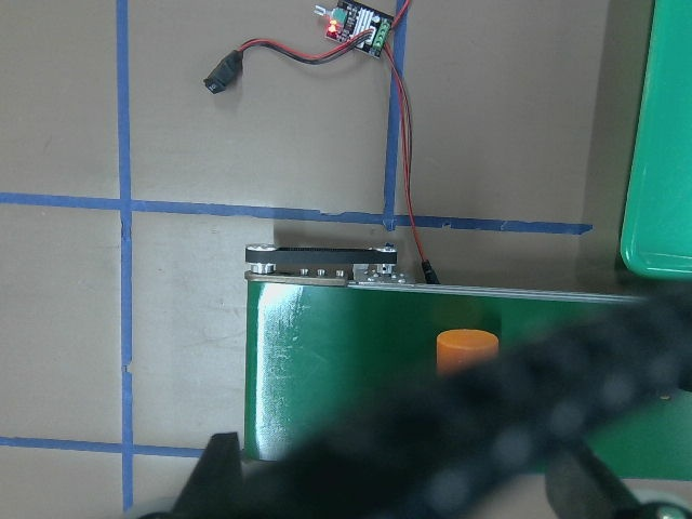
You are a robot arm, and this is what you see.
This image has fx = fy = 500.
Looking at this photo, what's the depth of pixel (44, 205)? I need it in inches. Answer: Approximately 18.0 inches.
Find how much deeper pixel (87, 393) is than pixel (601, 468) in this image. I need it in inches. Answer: 14.2 inches farther.
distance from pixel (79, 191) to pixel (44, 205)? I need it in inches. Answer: Close to 1.4 inches.
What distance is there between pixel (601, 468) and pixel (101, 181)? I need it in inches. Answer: Best guess: 17.9 inches.
